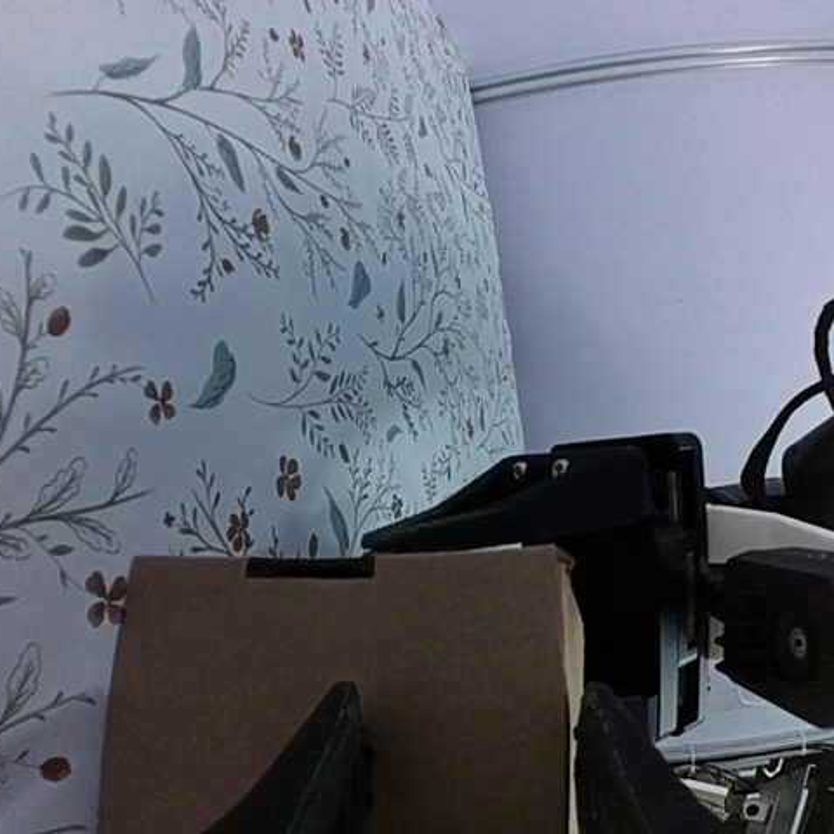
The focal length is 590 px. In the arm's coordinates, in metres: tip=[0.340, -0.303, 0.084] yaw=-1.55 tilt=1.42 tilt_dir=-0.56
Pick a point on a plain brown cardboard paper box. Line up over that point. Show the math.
Plain brown cardboard paper box: at (457, 643)
Where the gripper would land: (471, 714)
Offset right in the image ≈ -0.001 m
Offset up in the image ≈ 0.013 m
Image right, in the arm's axes = (cos(yaw), sin(yaw)) = (cos(-1.55), sin(-1.55)) = (0.021, -1.000)
Image up, in the arm's axes = (-sin(yaw), cos(yaw)) = (1.000, 0.021)
Move = offset right × image right + offset up × image up = -0.001 × (0.021, -1.000) + 0.013 × (1.000, 0.021) = (0.013, 0.001) m
Goal = tip + move = (0.340, -0.303) + (0.013, 0.001) = (0.353, -0.302) m
Length of the move = √(0.013² + 0.001²) = 0.013 m
Lined up already (within 0.02 m)? 0.013 < 0.02, so yes
